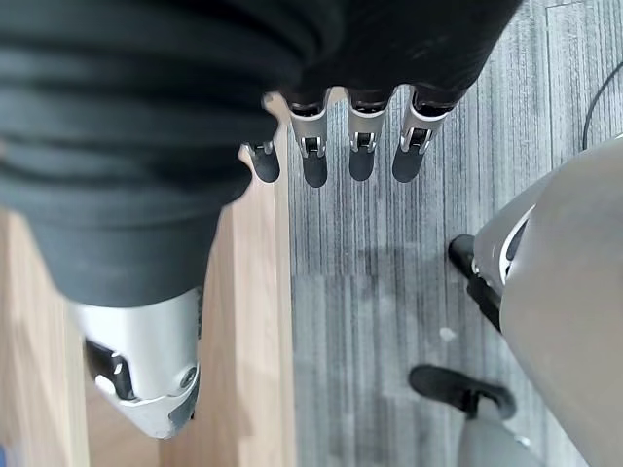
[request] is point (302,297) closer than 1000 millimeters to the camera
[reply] yes
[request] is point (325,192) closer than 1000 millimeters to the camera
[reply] yes
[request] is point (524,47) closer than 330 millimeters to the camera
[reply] no
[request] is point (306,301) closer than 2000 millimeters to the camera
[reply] yes
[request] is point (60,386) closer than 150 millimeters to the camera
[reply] no
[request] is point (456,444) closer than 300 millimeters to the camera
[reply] no
